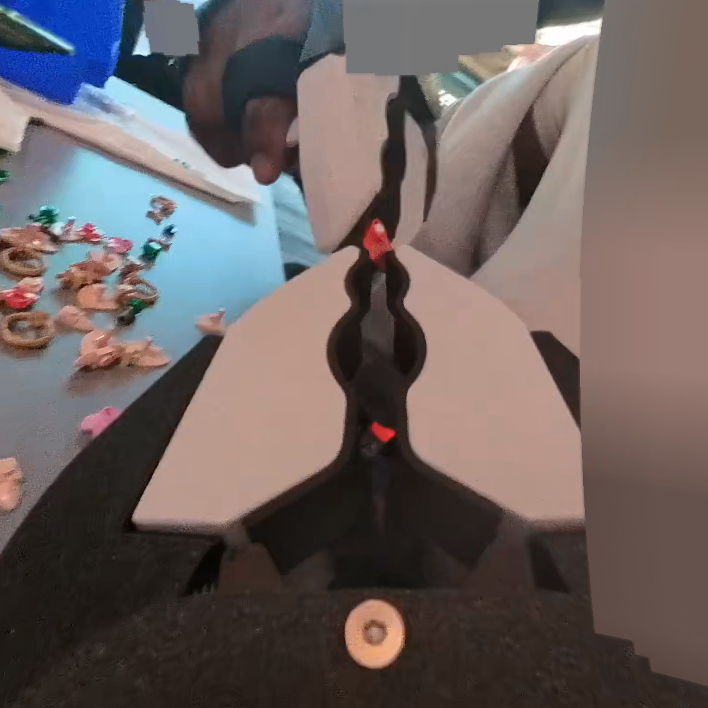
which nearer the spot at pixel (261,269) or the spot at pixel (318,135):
The spot at pixel (318,135)
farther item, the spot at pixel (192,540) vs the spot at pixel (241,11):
The spot at pixel (241,11)
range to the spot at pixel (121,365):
22.9 cm
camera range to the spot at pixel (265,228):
47.1 cm
